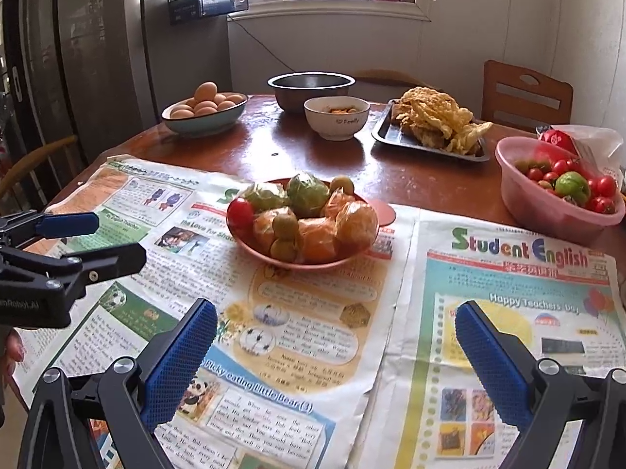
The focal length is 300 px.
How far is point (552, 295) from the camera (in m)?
0.241
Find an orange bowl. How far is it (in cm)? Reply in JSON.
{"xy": [386, 213], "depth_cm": 30.0}
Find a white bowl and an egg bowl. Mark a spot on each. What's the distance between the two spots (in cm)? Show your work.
White bowl: at (337, 128), depth ≈ 47.0 cm
Egg bowl: at (221, 121), depth ≈ 51.2 cm
Difference across the image ≈ 22.2 cm
Depth difference = 51.2 - 47.0 = 4.2 cm
Total distance = √(difference across the image² + depth difference²) = √(22.2² + 4.2²) = 22.6 cm
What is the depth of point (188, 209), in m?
0.338
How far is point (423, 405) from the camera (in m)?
0.172
